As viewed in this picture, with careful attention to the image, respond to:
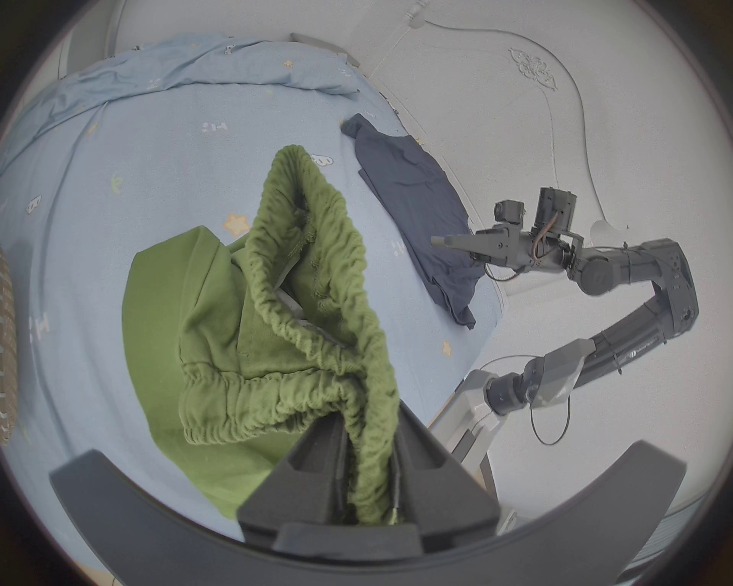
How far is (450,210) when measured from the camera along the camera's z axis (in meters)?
0.615

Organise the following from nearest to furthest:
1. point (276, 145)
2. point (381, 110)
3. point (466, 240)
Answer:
point (466, 240) < point (276, 145) < point (381, 110)

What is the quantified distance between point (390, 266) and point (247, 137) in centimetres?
38.0

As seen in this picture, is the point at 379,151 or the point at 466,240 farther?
the point at 379,151

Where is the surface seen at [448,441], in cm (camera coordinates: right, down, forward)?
(15.6, 27.8, 30.2)

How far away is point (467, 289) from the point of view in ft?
1.525

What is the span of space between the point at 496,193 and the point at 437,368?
2.101 feet

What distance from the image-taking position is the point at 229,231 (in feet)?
0.761

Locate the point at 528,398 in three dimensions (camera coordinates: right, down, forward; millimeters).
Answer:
(308, 200, 281)

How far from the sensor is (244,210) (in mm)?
250

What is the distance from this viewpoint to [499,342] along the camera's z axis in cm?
57.1

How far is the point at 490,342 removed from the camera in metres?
0.529

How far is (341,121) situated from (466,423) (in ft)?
2.652

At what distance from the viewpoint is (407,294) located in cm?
38.3

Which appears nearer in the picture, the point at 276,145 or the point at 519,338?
the point at 276,145

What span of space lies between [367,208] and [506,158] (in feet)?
1.875

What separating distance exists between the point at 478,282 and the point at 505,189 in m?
0.357

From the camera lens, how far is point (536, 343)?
59.7cm

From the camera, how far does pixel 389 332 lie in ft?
1.091

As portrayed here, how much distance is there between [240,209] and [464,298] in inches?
18.89

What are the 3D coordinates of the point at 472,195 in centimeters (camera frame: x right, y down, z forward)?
(40.8, -37.7, 65.4)

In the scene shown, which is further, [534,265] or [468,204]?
[468,204]

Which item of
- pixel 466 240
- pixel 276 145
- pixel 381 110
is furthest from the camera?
pixel 381 110
